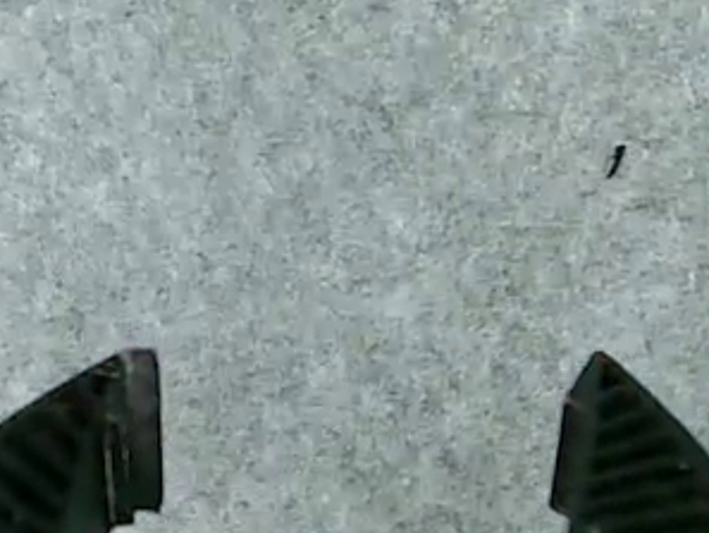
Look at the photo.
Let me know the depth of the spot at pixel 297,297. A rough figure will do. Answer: Roughly 23 cm from the viewpoint.
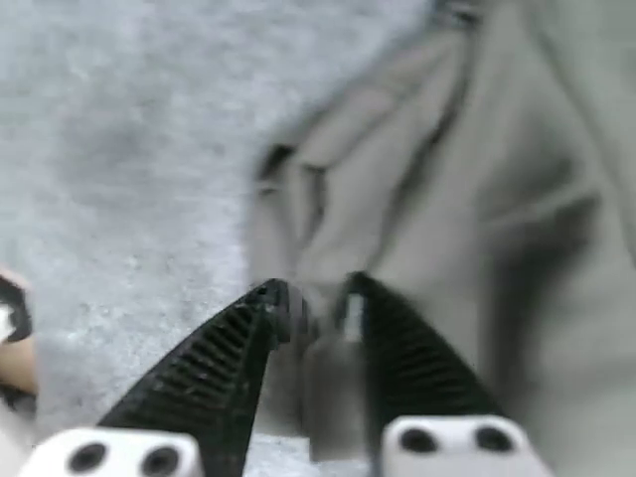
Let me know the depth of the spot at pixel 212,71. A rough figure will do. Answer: Roughly 9 cm from the viewpoint.
